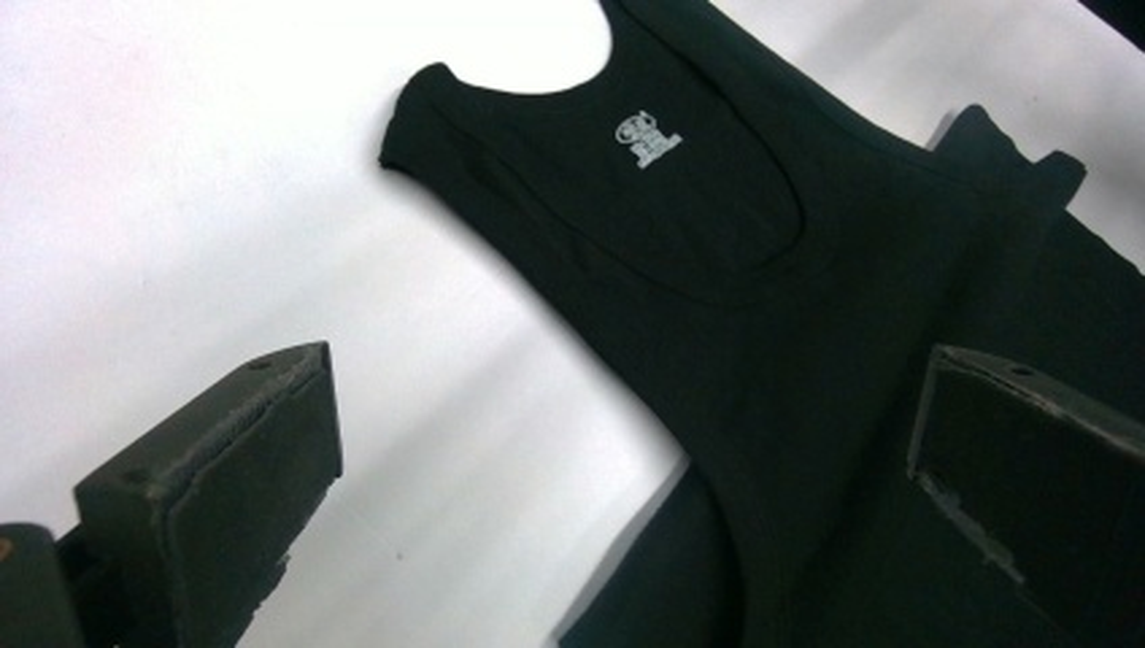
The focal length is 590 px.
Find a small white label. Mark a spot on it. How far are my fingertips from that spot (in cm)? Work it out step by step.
Where the fingertips would meet: pixel (622, 363), depth ≈ 11.4 cm
Small white label: pixel (644, 136), depth ≈ 26.9 cm
Forward = object depth − fingertip depth = 26.9 − 11.4 = 15.5 cm
Right of the fingertips ≈ 2.3 cm
Down from the fingertips ≈ -9.4 cm
Total distance = √(forward² + right² + down²) = √(15.5² + 2.3² + (-9.4)²) = 18.3 cm
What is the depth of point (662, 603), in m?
0.193
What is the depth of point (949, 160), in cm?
31.8
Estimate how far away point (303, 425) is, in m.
0.078
